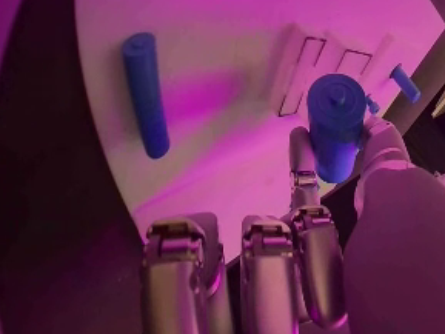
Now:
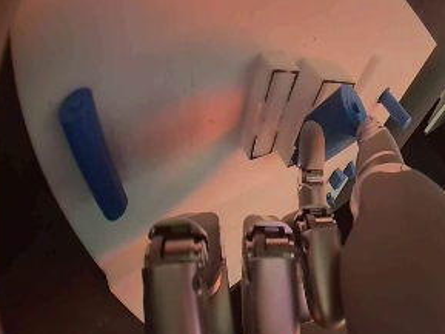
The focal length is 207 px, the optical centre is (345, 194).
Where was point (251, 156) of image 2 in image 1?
[279, 114]
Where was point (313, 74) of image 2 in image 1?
[337, 44]
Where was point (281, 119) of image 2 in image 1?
[307, 81]
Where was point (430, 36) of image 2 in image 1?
[440, 18]
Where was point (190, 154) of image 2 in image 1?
[226, 107]
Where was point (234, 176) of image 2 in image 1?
[261, 133]
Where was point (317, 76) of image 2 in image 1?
[341, 45]
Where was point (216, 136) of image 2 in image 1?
[250, 92]
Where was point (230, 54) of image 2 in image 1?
[270, 20]
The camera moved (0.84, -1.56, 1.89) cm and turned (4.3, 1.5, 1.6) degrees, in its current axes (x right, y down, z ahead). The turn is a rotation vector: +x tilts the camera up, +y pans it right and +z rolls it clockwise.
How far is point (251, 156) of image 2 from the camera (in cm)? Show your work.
Same point in image 1: (279, 114)
Lens distortion: too large to triangulate
Depth by eye ~ 12.8 cm
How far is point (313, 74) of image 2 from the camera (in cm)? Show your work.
Same point in image 1: (337, 44)
Lens distortion: too large to triangulate
Depth by eye ~ 11.6 cm
